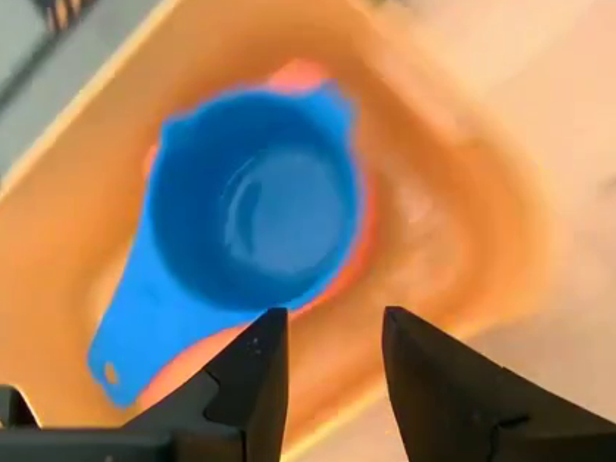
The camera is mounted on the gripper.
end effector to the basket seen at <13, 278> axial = 8.1 centimeters
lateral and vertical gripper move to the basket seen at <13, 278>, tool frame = 12.5 centimeters left and 2.0 centimeters down
